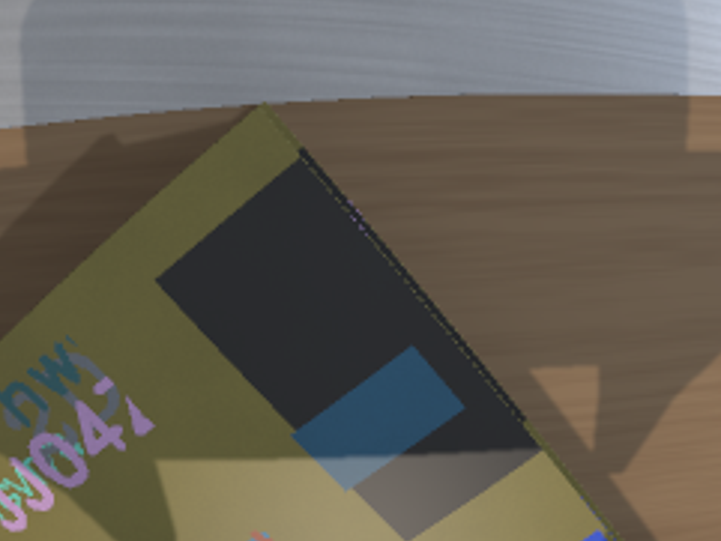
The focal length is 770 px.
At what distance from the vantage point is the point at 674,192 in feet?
0.47

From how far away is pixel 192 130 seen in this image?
13.4 centimetres

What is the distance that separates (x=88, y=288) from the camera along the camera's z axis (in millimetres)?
128

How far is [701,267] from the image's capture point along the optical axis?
147 mm

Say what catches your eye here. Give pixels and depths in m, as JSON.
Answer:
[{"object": "book", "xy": [282, 521], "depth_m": 0.143}]

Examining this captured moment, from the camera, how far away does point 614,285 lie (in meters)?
0.15

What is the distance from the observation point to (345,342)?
13.3cm
